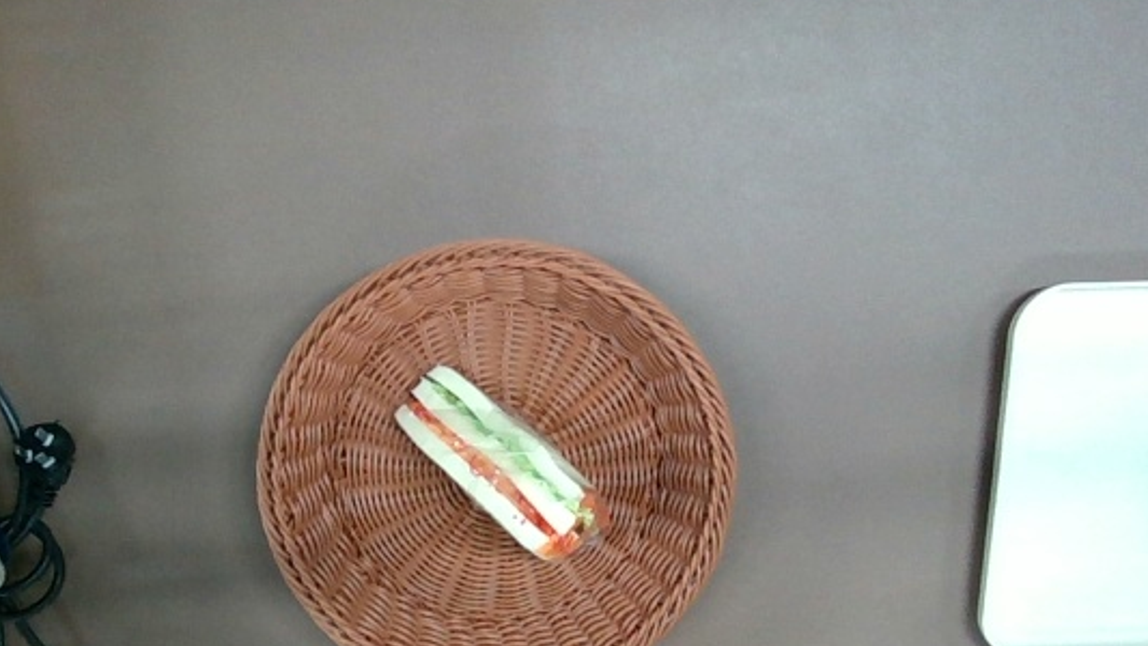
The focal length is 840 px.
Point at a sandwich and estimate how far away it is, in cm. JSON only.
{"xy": [498, 461], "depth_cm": 46.5}
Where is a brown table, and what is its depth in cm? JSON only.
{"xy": [434, 93], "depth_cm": 51.9}
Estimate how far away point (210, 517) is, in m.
0.576
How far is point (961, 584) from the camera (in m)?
0.592
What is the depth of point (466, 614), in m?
0.572
